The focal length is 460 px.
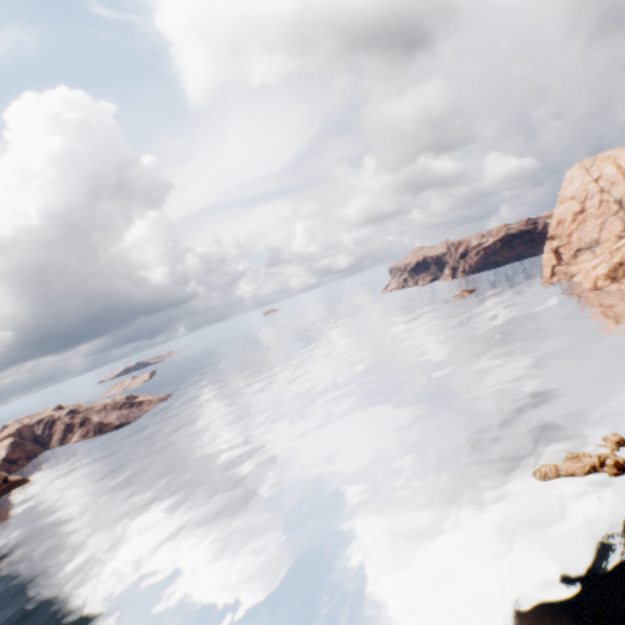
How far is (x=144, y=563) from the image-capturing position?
53822mm

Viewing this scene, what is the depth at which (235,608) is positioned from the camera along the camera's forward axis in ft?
132

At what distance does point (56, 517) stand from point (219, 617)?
179 ft

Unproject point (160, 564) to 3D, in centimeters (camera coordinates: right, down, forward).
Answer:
(-1658, 2769, 5217)

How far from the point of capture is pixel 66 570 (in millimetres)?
59651

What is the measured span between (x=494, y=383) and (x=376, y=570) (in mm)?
37175

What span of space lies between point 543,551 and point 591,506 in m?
6.21

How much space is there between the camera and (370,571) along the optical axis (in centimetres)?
3813

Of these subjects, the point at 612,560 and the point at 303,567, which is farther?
the point at 303,567

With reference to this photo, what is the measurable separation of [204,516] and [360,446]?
2198 centimetres

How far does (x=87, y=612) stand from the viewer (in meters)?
48.3

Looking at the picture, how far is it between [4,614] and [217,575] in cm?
2807

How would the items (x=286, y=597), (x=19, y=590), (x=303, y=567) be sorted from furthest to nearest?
(x=19, y=590) > (x=303, y=567) > (x=286, y=597)

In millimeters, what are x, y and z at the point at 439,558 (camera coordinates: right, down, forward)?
(10250, 19594, 36502)

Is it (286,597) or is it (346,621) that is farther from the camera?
(286,597)

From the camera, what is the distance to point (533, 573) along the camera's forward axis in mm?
31578

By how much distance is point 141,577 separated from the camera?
51029 millimetres

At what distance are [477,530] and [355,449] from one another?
25728 millimetres

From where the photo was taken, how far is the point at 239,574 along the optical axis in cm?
4475

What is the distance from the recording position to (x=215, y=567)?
156ft

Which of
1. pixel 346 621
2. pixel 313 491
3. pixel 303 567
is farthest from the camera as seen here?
pixel 313 491

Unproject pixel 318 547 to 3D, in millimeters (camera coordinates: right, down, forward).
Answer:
(716, 22223, 44032)

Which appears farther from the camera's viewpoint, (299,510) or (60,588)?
(60,588)
